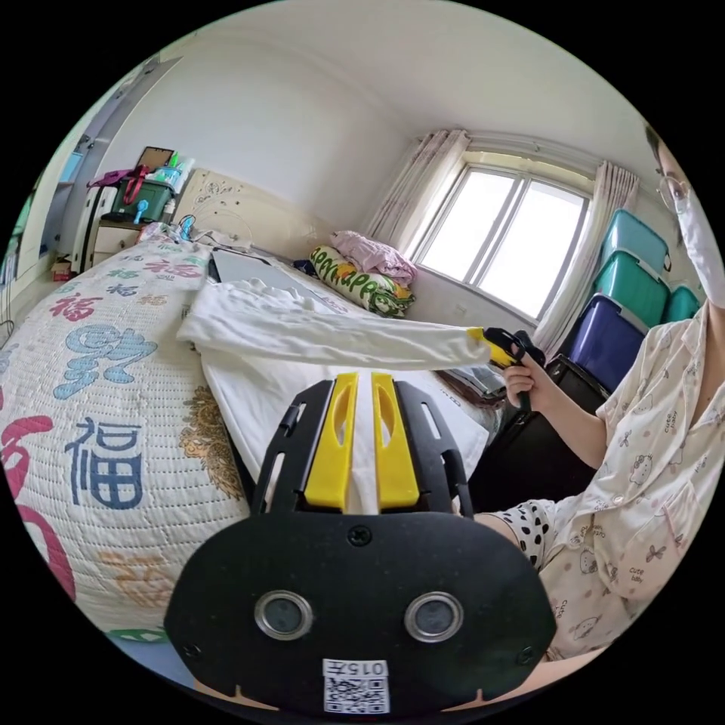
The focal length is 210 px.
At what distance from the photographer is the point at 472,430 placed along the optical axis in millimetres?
498

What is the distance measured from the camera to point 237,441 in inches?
7.21

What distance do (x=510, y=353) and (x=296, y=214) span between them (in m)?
2.615

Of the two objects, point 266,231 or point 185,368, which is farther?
point 266,231

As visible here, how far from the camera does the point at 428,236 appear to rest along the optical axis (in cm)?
218.6

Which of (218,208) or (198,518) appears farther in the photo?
(218,208)

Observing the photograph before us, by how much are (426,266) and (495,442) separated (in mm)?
2045

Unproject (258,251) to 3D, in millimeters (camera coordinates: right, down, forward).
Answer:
(-1102, -1257, 1866)

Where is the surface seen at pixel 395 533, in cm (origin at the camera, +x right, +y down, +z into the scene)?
(0.8, 4.2, 4.6)

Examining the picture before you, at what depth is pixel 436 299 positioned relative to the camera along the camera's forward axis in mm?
1907

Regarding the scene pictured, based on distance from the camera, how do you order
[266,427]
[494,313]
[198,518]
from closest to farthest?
[198,518]
[266,427]
[494,313]

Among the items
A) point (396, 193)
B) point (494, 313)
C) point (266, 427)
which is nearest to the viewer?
point (266, 427)

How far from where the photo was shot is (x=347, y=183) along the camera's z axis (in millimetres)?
2059

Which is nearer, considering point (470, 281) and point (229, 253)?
point (229, 253)

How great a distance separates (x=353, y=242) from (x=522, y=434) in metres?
2.021

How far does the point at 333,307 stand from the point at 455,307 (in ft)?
4.269

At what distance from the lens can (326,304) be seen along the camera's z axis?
977 mm

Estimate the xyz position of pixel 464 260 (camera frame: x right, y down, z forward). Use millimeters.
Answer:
(1084, -1187, 1971)

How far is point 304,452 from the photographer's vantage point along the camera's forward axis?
2.91 inches

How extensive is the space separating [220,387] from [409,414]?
0.241 m

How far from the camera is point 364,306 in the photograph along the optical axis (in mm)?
1710

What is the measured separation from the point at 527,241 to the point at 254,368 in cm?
252.0

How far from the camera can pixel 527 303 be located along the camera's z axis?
1553 mm
